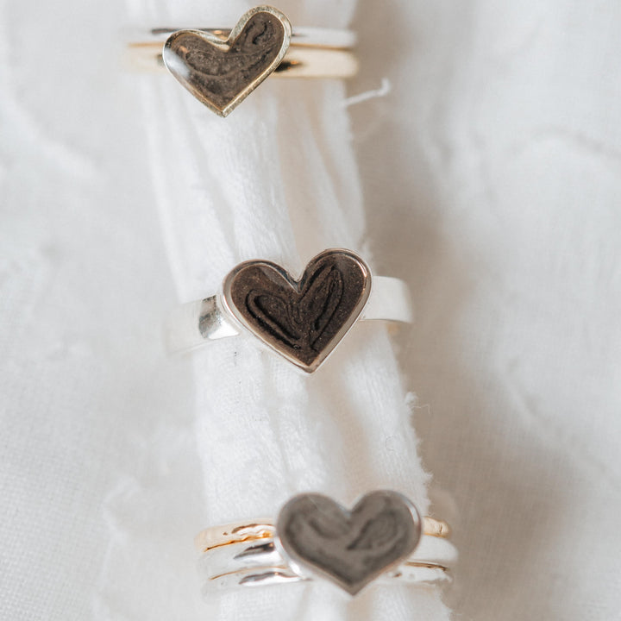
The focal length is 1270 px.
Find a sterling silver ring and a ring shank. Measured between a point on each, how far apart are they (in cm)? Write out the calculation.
Sterling silver ring: at (330, 545), depth ≈ 9.9 cm
Ring shank: at (279, 571), depth ≈ 10.2 cm
Offset in the image plane ≈ 0.5 cm
Depth offset = 10.2 − 9.9 = 0.3 cm
Straight-line distance = √(offset in the image plane² + depth offset²) = √(0.5² + 0.3²) = 0.6 cm
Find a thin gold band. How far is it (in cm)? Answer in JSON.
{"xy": [268, 532], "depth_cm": 10.3}
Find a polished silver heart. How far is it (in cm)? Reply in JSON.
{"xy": [348, 536], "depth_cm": 9.9}
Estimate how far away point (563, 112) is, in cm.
12.7
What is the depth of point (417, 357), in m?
0.12
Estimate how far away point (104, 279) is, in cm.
12.4
